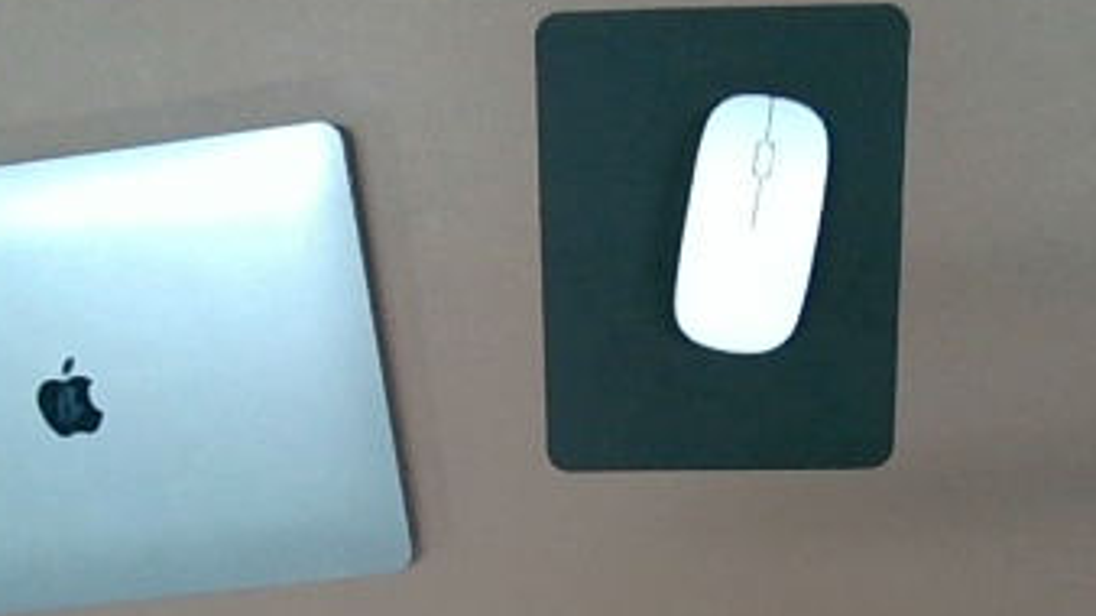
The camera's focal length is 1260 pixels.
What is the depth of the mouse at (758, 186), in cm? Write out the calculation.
True size ≈ 11.2 cm
Opposite edges: (731, 350), (774, 94)
Size in pixels = √((774 - 731)² + (350 - 94)²) = 260 px
Distance = focal length × true size / size in pixels = 1260 × 11.2 / 260 = 54.3 cm
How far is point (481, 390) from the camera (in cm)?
59.8
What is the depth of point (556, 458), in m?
0.606
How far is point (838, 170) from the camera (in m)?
0.566
